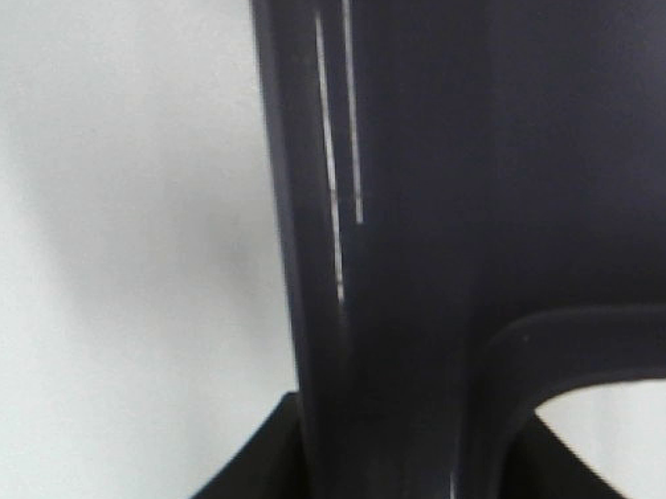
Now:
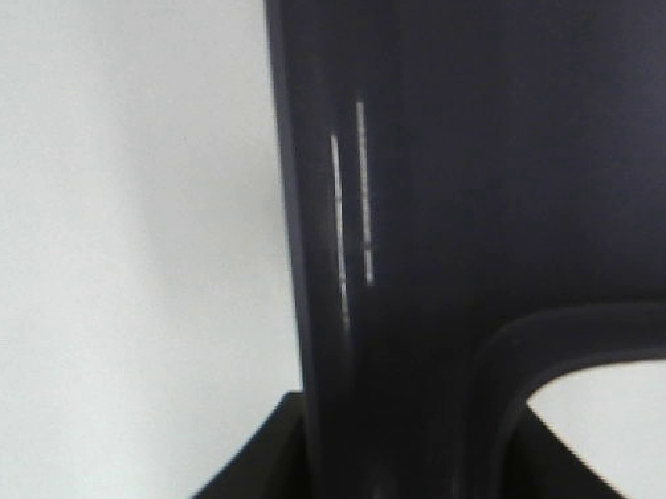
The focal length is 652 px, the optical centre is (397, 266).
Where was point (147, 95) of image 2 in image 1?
[29, 86]
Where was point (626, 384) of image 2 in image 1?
[654, 419]
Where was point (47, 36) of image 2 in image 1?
out of view
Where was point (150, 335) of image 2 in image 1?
[67, 383]
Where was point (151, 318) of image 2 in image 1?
[67, 363]
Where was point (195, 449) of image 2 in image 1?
out of view
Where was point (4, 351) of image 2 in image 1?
out of view
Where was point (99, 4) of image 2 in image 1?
out of view
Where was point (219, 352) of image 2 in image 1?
[156, 399]
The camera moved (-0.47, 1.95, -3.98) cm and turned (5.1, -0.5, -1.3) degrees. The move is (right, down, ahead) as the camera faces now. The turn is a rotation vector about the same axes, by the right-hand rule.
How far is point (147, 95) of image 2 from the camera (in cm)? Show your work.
In image 1: (29, 86)
Lens distortion: small
With the camera's turn undone = (29, 86) rotated by (-5.1, 0.5, 1.3) degrees = (47, 140)
Parallax in x = 47 - 147 = -100 px
Pixels from centre = 47 - 397 = -350 px
Depth = (focal length * move right - pixels from centre * move ahead) / parallax = (652 * (-0.47) - (-350) * (-3.98)) / (-100) = (-306.44 - 1393) / (-100) = -1699.44 / (-100) = 17.0 cm
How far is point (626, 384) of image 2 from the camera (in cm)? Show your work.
In image 1: (654, 419)
Lens distortion: small
With the camera's turn undone = (654, 419) rotated by (-5.1, 0.5, 1.3) degrees = (663, 488)
Parallax in y = 488 - 384 = 104 px
Pixels from centre = 488 - 266 = 222 px
Depth = (focal length * move down - pixels from centre * move ahead) / parallax = (652 * 1.95 - 222 * (-3.98)) / 104 = (1271.4 - (-883.56)) / 104 = 2154.96 / 104 = 20.7 cm
